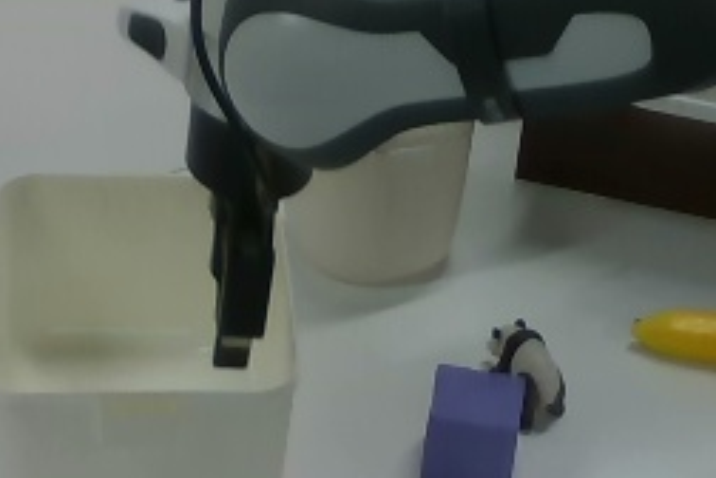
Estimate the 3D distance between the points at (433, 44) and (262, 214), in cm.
26.2
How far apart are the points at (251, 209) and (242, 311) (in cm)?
6.3
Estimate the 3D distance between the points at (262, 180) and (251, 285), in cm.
6.0
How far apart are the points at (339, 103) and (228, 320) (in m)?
0.246
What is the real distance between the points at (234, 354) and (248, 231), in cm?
8.3
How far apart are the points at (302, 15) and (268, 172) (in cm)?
20.5
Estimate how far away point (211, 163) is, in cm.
96.6
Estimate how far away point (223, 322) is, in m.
0.981
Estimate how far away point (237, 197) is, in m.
0.972
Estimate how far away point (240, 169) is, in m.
0.960
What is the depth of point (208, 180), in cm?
97.3
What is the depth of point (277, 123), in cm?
79.2
